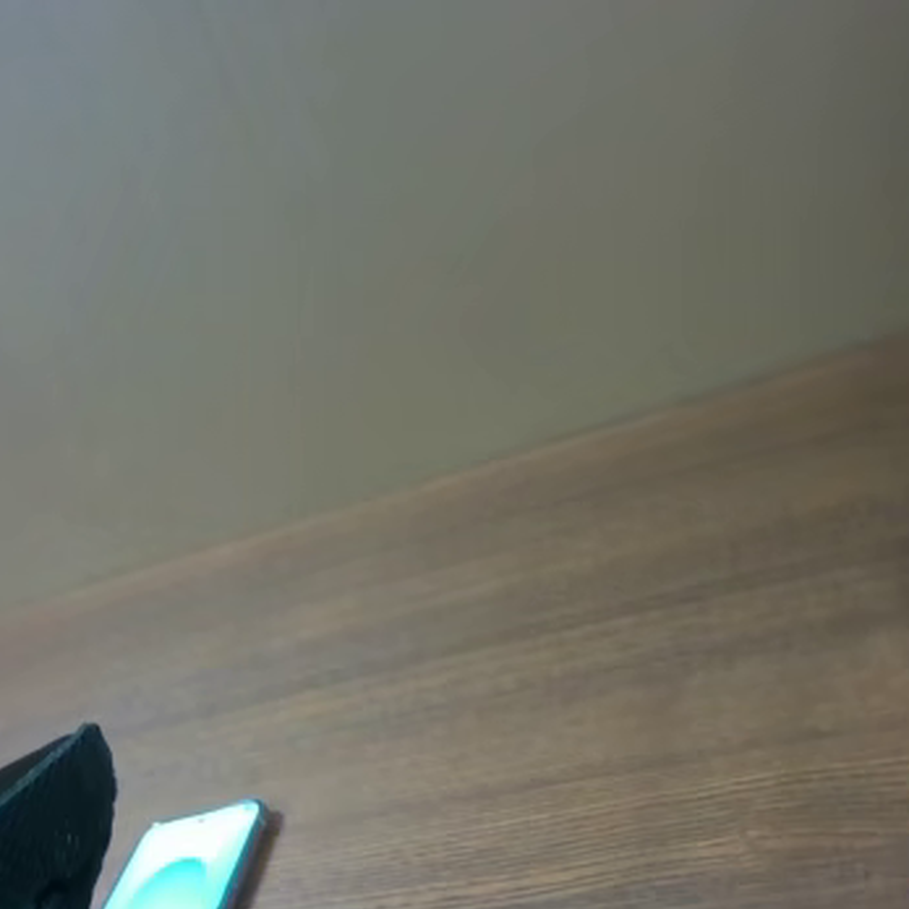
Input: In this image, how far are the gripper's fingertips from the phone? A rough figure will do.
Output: roughly 34 cm
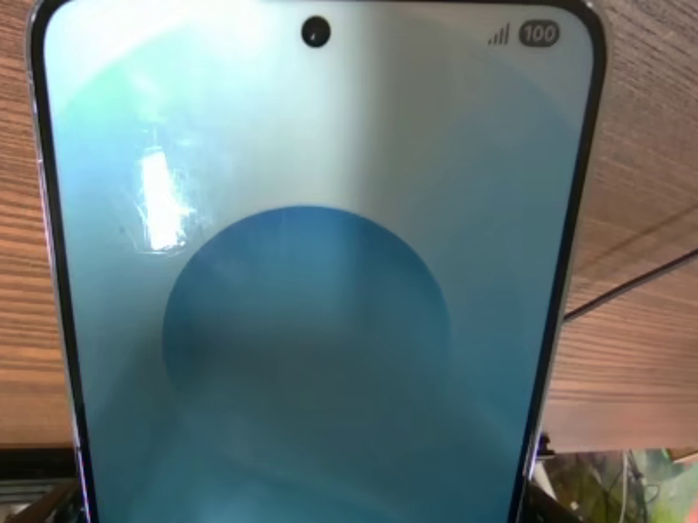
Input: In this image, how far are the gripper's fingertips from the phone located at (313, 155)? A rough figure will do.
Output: roughly 6 cm
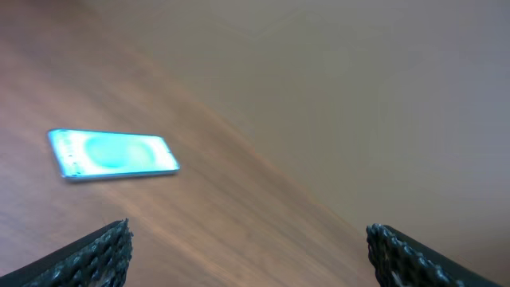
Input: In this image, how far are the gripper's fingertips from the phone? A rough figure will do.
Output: roughly 27 cm
